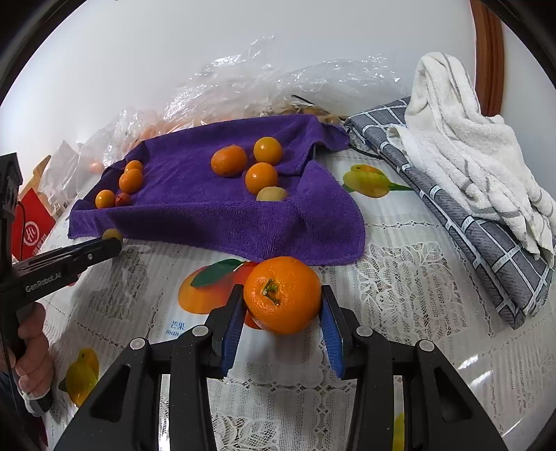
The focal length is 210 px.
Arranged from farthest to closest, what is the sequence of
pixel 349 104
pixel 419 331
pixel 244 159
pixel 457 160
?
pixel 349 104 > pixel 244 159 > pixel 457 160 > pixel 419 331

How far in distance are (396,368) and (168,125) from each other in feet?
1.509

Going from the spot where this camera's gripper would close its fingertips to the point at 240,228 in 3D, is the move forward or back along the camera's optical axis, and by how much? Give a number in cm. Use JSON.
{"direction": "forward", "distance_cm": 2.0}

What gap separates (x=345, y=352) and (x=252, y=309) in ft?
0.162

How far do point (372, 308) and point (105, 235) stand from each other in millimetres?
241

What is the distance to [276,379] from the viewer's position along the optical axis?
0.326 feet

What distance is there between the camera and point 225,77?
1.004ft

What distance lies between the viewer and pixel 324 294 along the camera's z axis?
0.342 feet

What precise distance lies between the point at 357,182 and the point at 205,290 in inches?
6.89

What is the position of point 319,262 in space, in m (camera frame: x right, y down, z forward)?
(0.026, 0.018, 0.144)

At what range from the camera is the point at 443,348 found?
90mm

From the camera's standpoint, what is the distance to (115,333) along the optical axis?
12.0 centimetres

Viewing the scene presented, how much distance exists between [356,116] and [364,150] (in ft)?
0.166

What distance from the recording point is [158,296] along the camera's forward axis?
0.143m

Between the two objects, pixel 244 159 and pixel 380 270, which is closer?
pixel 380 270

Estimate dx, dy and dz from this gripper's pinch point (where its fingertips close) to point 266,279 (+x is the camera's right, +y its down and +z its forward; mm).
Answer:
(-9, -16, -28)

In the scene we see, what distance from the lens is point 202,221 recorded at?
156 mm

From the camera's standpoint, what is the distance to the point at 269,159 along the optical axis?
8.76 inches

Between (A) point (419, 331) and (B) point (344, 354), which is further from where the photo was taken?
(A) point (419, 331)

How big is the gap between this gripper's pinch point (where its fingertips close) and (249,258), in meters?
0.041

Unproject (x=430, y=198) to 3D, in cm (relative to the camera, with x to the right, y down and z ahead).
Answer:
(13.5, -3.4, 16.0)

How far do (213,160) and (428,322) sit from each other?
24.9cm

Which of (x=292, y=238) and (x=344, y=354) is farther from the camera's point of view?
(x=292, y=238)

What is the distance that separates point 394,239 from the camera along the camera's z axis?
15.3cm

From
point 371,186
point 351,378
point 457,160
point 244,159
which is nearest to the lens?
point 351,378

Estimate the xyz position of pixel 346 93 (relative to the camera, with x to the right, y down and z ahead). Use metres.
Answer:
(0.097, -0.216, 0.262)

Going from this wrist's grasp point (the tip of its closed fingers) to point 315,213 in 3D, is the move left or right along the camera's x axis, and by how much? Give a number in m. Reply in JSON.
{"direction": "right", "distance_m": 0.020}
